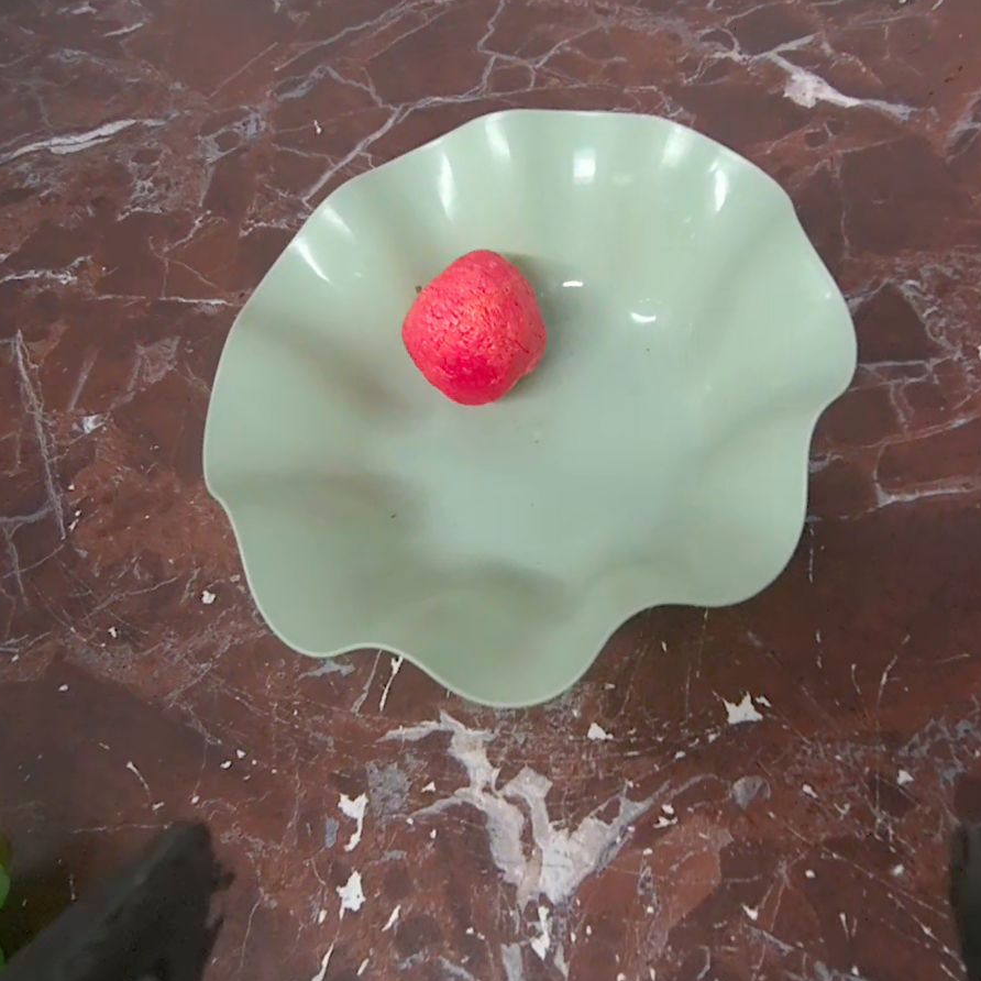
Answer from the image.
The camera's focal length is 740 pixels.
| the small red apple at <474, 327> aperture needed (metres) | 0.05 |
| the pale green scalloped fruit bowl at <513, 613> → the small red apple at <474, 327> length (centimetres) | 10 |
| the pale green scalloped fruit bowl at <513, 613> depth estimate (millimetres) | 252 |
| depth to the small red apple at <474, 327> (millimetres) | 287 |
